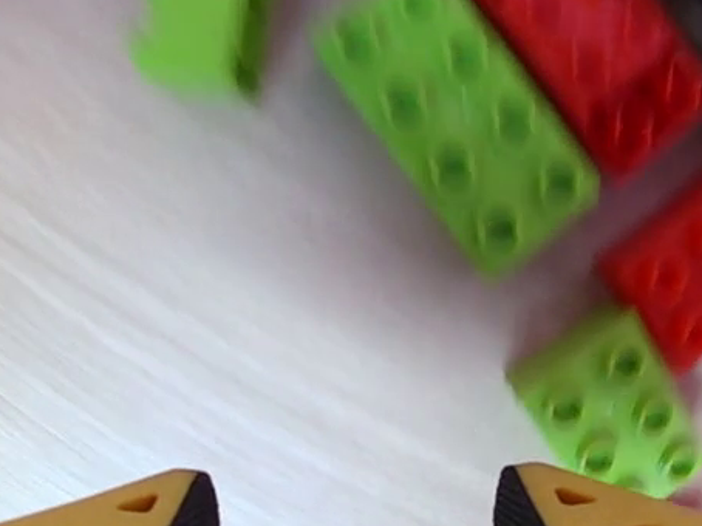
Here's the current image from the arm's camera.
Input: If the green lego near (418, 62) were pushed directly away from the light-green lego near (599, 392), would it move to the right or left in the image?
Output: Left
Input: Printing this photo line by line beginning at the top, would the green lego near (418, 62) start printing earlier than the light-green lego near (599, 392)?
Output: Yes
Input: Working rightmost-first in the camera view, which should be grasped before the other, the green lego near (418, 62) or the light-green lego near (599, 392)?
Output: The light-green lego
